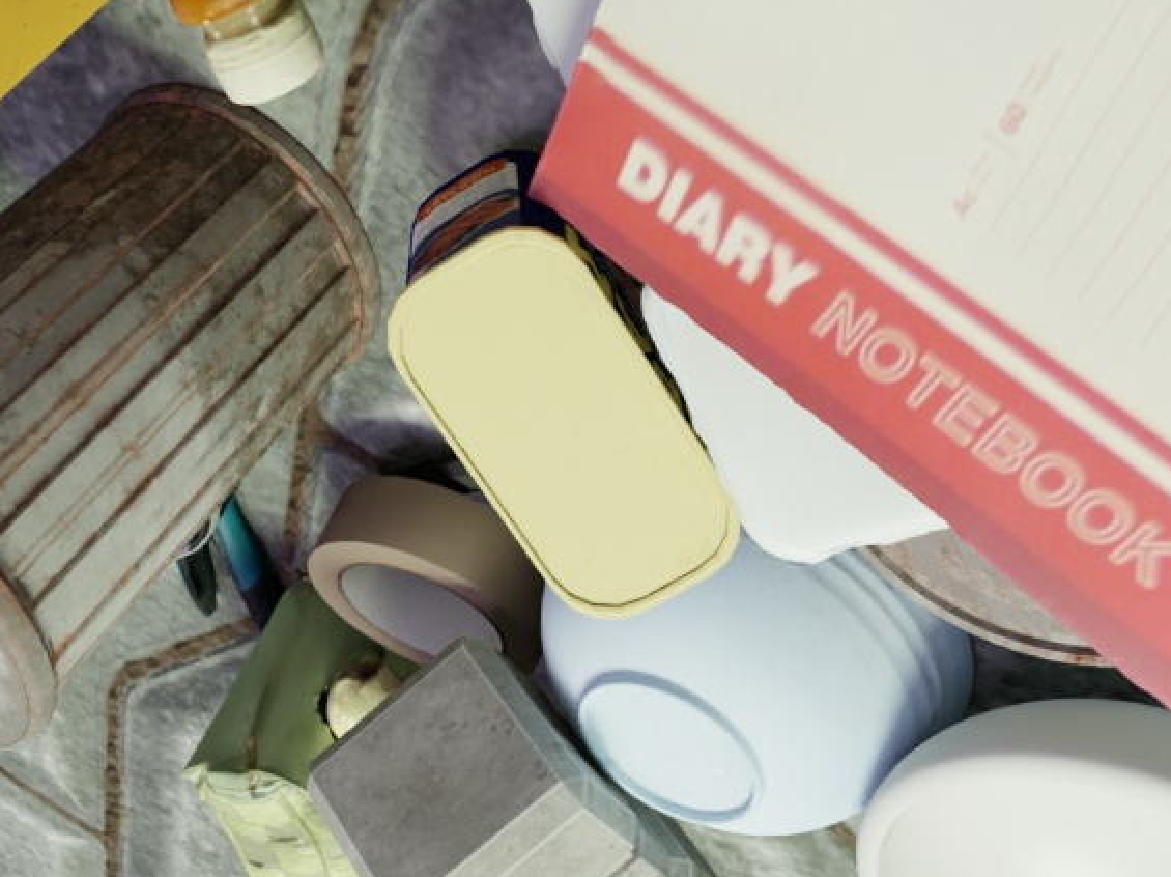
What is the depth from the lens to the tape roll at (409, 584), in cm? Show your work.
Edge pixels: (306, 575), (538, 575)
Real size across the line of sight ≈ 8.7 cm
Apparent size = 538 - 306 = 232 px
Focal length ≈ 1900 px
Depth = focal length · real size / apparent size = 1900 · 8.7 / 232 = 71.2 cm
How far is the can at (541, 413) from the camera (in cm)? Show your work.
Edge pixels: (426, 198), (673, 596)
Real size across the line of sight ≈ 13.5 cm
Apparent size = √((673 - 426)² + (596 - 198)²) = 468 px
Depth = focal length · real size / apparent size = 1900 · 13.5 / 468 = 54.8 cm
